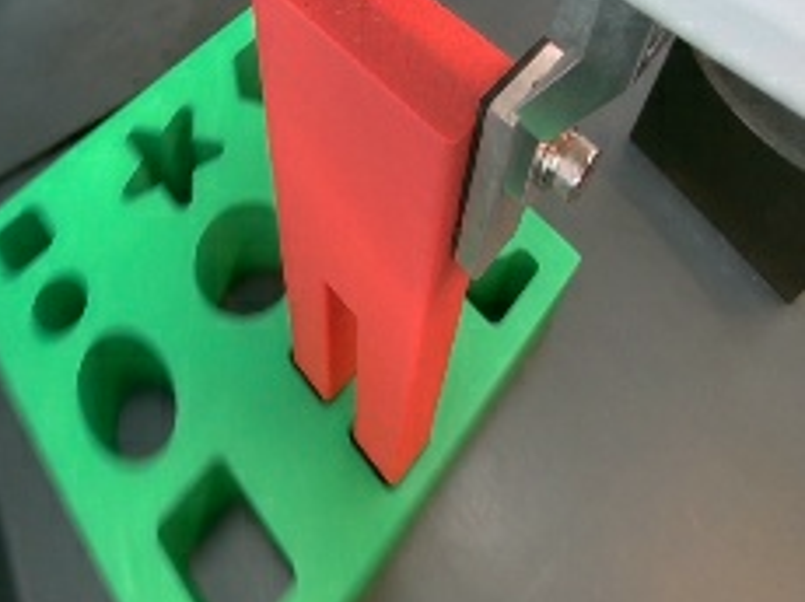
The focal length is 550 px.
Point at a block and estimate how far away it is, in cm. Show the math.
Position in the image: (148, 288)
Edge pixels: (2, 209), (422, 505)
Size in the image = √((422 - 2)² + (505 - 209)²) = 514 px
Actual size ≈ 24.2 cm
Distance = focal length × actual size / size in the image = 550 × 24.2 / 514 = 25.9 cm
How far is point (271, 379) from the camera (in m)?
0.25
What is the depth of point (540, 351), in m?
0.31
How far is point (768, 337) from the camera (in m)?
0.31
